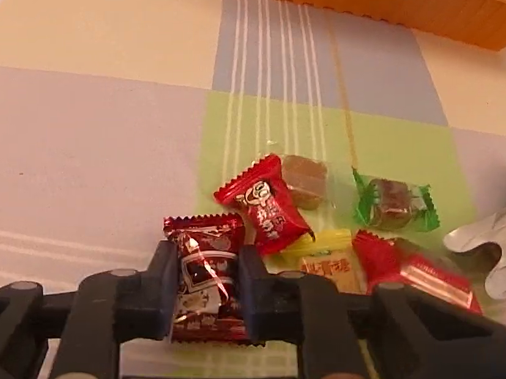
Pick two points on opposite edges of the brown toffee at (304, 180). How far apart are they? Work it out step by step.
True size ≈ 2.4 cm
Opposite edges: (304, 157), (304, 209)
Size in pixels = 209 - 157 = 52 px
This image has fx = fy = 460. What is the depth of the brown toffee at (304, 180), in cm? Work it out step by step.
Depth = focal length × true size / size in pixels = 460 × 2.4 / 52 = 21.2 cm
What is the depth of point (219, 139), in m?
0.22
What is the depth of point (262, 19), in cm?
29.3
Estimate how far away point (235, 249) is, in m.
0.15
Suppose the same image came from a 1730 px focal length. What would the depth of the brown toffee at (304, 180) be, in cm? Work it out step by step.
Depth = focal length × true size / size in pixels = 1730 × 2.4 / 52 = 79.8 cm
